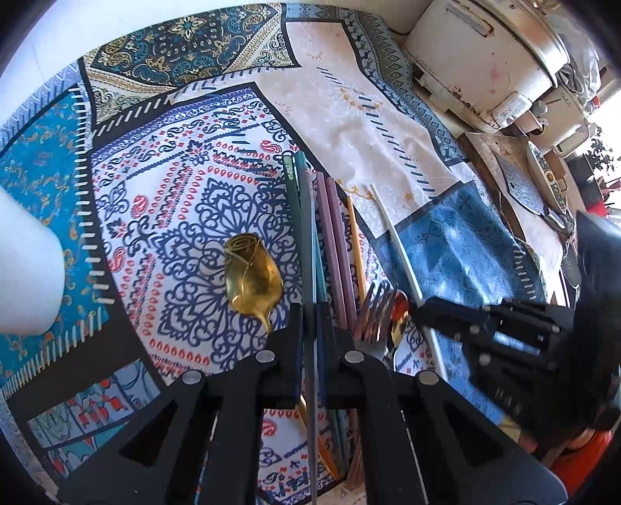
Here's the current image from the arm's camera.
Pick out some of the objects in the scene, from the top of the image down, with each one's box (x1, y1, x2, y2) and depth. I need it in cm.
gold spoon: [224, 233, 283, 334]; 13.0 cm
silver fork: [353, 281, 397, 360]; 14.2 cm
metal spoon: [385, 290, 409, 370]; 14.6 cm

